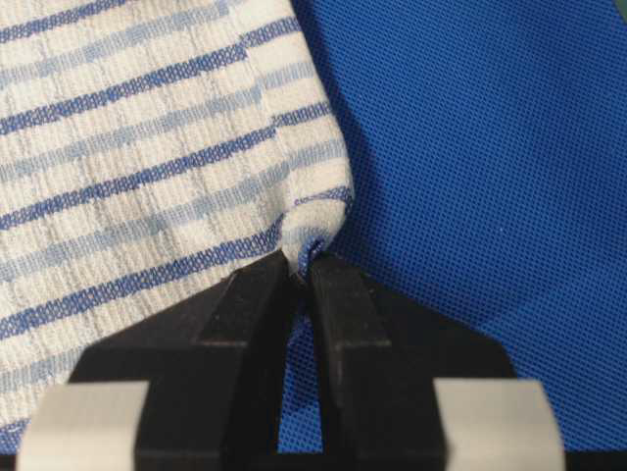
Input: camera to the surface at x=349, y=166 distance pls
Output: ~16 centimetres.
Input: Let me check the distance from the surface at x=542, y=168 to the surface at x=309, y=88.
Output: ~7 centimetres.
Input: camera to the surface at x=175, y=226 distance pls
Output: ~16 centimetres.
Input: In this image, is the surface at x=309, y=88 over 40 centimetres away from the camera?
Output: No.
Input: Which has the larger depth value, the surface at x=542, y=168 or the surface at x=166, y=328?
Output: The surface at x=542, y=168.
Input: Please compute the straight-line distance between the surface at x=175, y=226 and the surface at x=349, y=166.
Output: ~5 centimetres.
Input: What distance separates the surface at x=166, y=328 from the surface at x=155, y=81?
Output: ~9 centimetres.
